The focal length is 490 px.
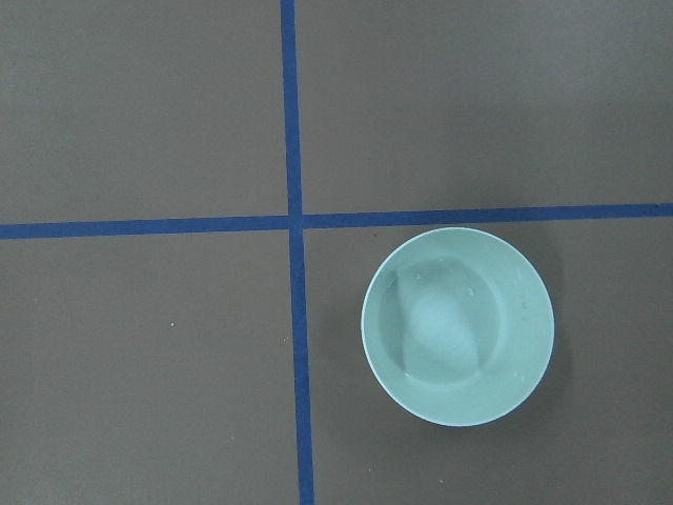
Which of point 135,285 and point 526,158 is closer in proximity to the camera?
point 135,285

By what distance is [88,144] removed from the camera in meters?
0.34

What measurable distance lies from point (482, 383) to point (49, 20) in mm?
394

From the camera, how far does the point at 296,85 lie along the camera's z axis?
1.144 feet

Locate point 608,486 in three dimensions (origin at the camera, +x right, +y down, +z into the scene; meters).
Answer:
(0.192, 0.164, 0.344)

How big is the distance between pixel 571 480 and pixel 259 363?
235 millimetres

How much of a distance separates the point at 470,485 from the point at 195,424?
0.20 meters

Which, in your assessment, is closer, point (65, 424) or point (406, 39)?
point (65, 424)

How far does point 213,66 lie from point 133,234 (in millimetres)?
131

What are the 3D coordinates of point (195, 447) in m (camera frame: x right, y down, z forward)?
(-0.095, 0.130, 0.329)

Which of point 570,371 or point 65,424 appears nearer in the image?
point 65,424

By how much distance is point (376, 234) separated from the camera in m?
0.35

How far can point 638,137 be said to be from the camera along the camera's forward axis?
363 mm

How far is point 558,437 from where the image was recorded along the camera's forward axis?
345 millimetres

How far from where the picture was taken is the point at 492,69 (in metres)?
0.36

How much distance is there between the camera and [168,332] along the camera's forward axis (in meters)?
0.33

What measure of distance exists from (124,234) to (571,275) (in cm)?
31.8

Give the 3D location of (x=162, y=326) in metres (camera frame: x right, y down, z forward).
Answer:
(-0.119, 0.049, 0.333)

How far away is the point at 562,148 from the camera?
359mm

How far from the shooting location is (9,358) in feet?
1.07

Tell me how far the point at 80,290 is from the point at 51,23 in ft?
0.62
